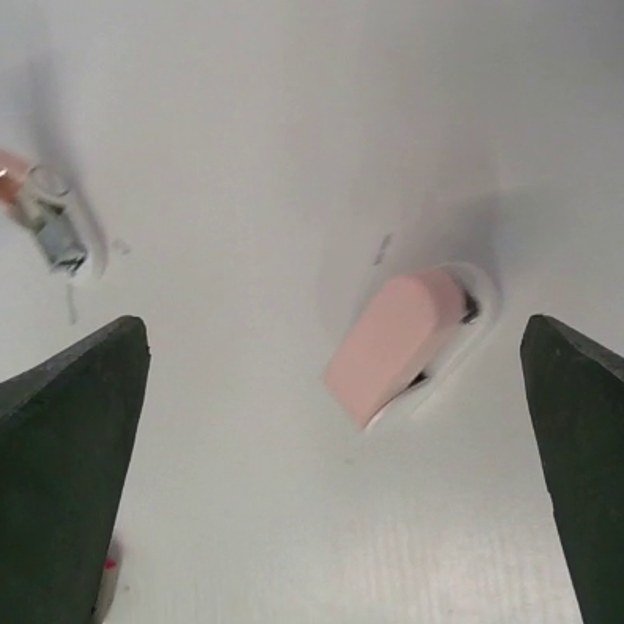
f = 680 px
> How broad is the small pink block @ (408,322)? I need it in cm.
2.5 centimetres.
> For this image, determine the depth of the small pink block @ (408,322). I need it in cm.
20.1 centimetres.
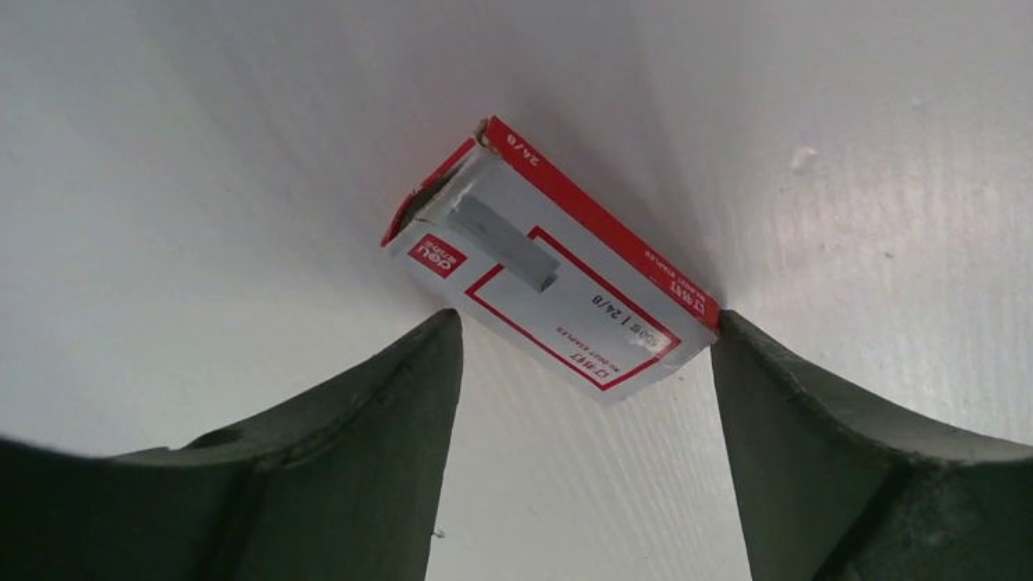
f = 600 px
> For this image, determine the depth of the box @ (501,236). I need it in cm.
12.2 centimetres.
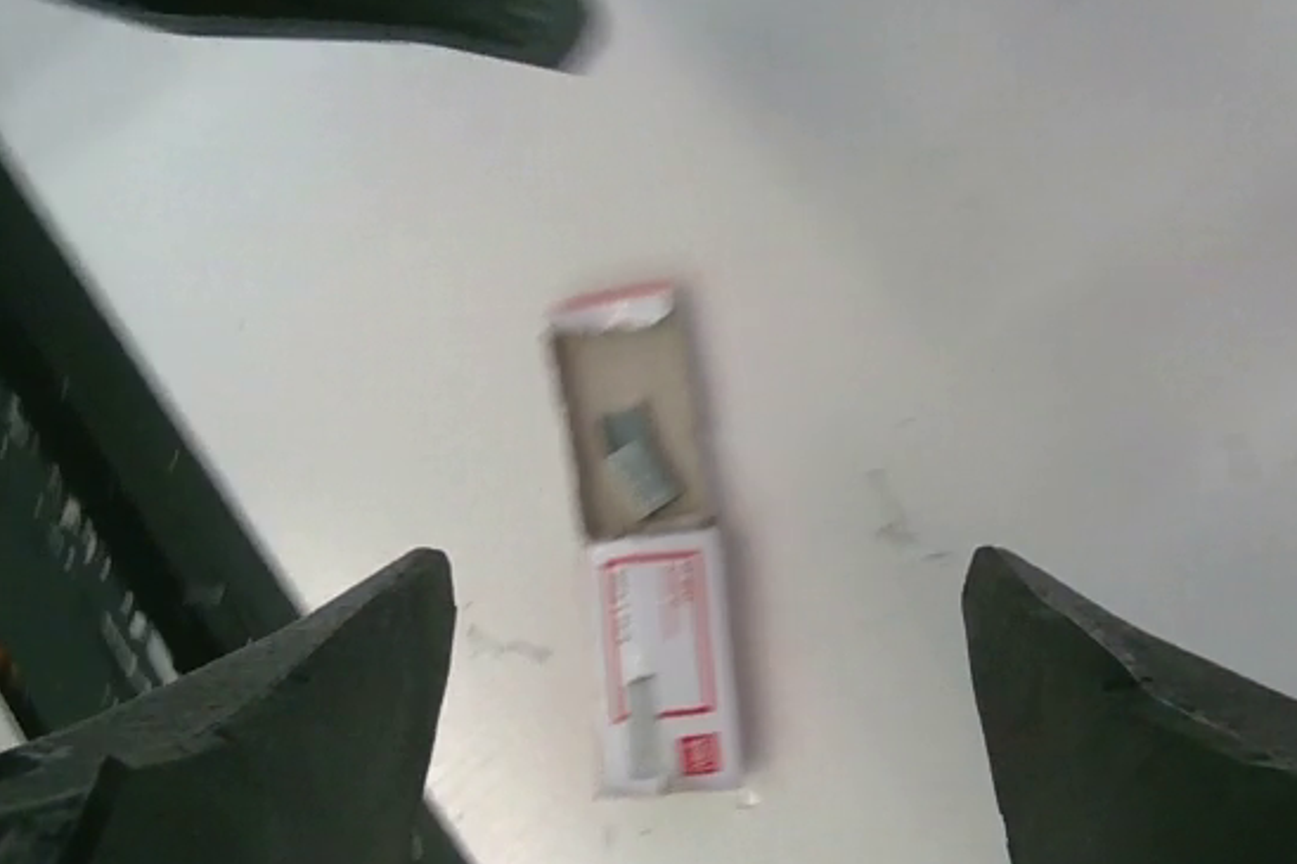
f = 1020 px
> For this image, determine the depth of the box @ (666,716). I need it in cm.
26.4 centimetres.
